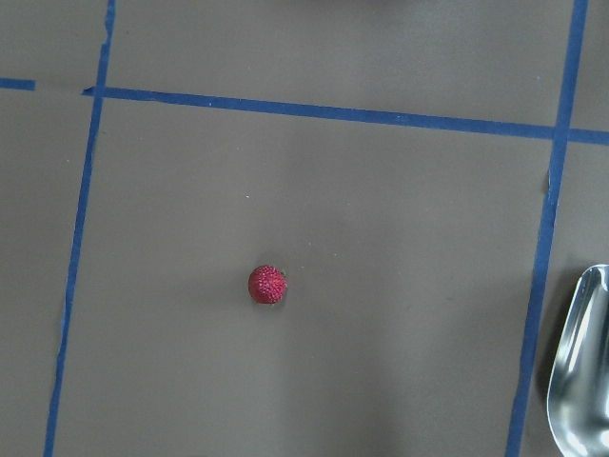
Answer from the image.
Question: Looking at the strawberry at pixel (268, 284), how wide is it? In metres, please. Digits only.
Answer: 0.032

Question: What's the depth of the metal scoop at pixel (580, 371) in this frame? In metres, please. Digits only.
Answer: 0.319

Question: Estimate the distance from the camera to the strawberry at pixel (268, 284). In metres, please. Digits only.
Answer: 0.352

